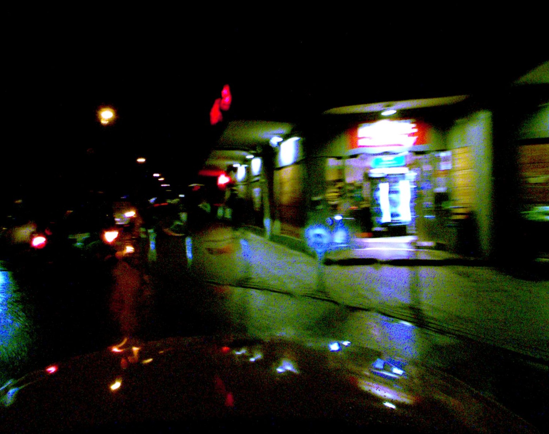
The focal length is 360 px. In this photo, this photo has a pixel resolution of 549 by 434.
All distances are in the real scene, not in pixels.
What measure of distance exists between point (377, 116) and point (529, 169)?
3.16 m

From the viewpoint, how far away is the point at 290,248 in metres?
10.5

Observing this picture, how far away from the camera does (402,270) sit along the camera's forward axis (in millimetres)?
7544

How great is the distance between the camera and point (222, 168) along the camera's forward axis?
69.3 feet

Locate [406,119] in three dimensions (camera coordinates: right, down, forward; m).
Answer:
(3.09, -2.30, 8.93)

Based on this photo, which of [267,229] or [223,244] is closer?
[223,244]

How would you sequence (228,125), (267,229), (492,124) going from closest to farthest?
(492,124) → (228,125) → (267,229)

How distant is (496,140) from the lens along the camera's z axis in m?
7.63

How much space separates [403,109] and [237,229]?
25.1 feet

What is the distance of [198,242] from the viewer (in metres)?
13.3

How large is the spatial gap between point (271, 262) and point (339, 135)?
3.53 metres

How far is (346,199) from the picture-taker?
9.24 metres

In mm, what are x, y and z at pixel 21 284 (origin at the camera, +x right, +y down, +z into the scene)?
(-5106, 1360, 6715)

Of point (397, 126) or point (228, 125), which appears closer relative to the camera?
point (397, 126)

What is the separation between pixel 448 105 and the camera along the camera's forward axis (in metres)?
8.77

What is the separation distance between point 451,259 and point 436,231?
1241mm

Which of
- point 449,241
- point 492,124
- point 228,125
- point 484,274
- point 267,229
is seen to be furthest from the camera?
point 267,229

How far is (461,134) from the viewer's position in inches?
335

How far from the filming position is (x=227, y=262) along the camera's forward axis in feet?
29.2

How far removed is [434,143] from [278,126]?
3.77 m

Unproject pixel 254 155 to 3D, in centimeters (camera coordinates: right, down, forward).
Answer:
(-79, -228, 1338)

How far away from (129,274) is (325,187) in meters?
5.21
